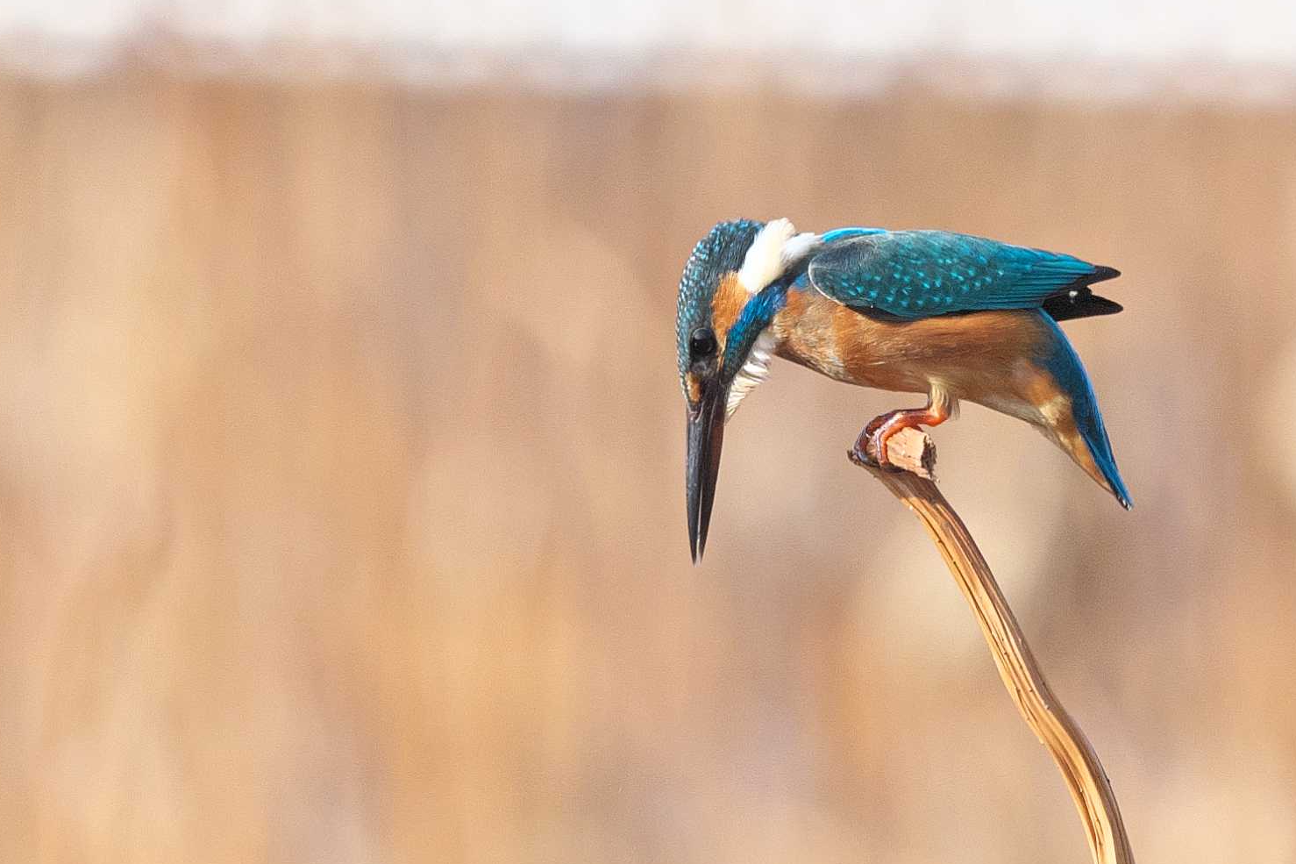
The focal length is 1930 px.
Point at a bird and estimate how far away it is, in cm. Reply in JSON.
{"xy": [886, 336], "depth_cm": 43.5}
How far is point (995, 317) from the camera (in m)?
0.441
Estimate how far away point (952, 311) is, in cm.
43.5
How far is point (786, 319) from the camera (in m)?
0.441
